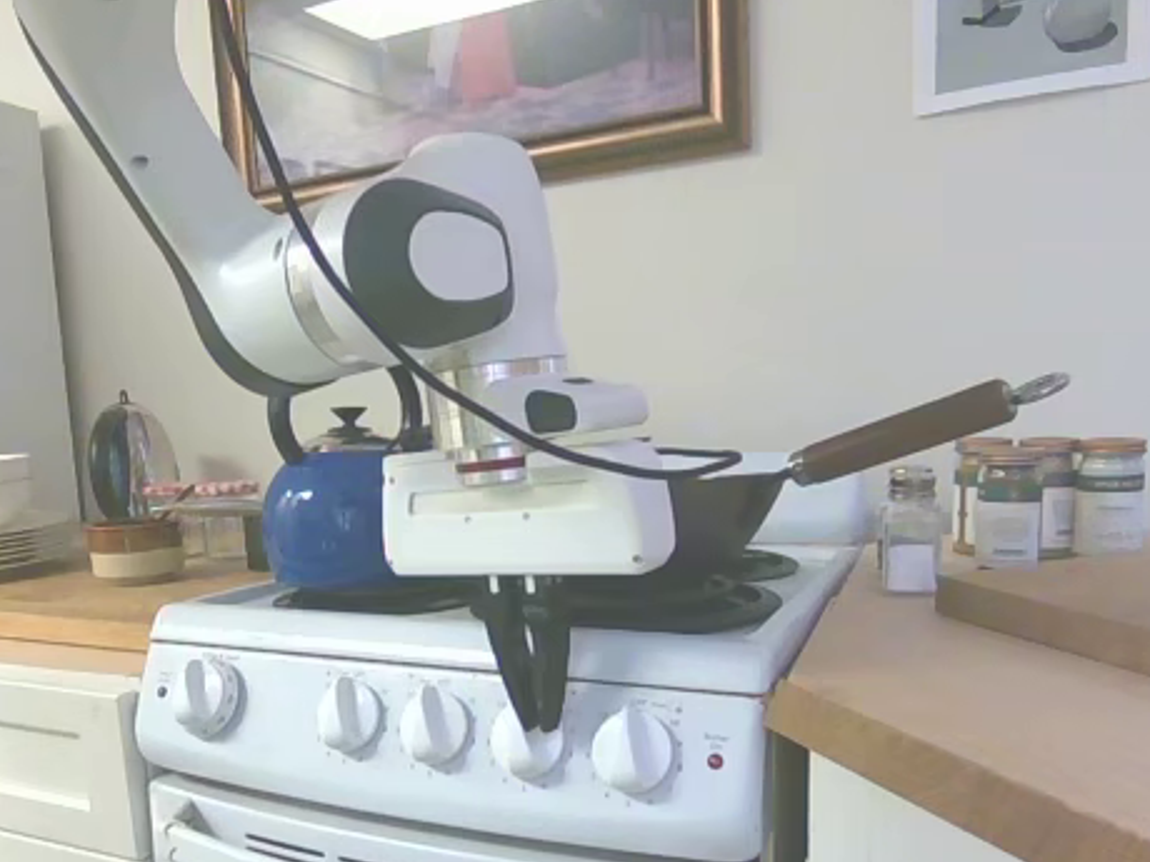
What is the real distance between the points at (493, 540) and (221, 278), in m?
0.215
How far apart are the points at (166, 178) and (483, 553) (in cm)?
27.3
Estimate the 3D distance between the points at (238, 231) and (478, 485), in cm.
20.0
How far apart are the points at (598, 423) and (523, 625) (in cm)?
14.2
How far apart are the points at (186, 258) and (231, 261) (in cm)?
2.5
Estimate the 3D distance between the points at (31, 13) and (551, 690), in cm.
44.4
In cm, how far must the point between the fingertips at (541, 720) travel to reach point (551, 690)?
2.5
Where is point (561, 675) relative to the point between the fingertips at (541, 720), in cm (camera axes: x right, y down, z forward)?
1.2, -2.9, -0.6
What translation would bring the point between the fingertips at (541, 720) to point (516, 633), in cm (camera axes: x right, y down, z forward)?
-1.6, -5.6, -1.1
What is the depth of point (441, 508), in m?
0.622
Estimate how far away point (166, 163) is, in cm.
51.5
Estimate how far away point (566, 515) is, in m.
0.558
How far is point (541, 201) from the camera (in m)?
0.569
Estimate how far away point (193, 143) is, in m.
0.527
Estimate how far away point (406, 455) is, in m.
0.651
